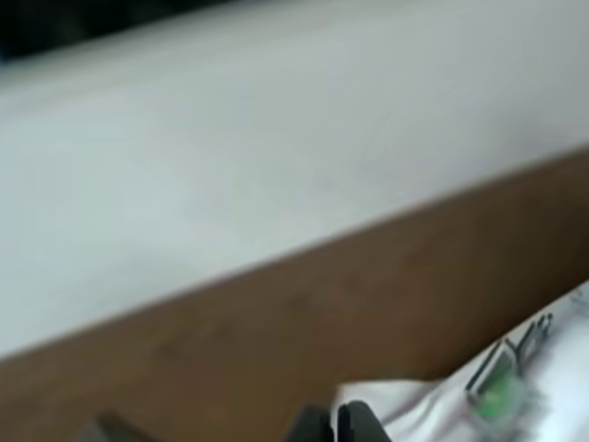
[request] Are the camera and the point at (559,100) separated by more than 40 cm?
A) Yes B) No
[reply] A)
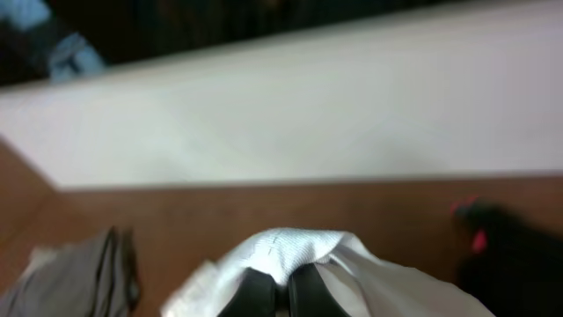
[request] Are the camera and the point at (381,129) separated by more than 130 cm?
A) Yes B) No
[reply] B)
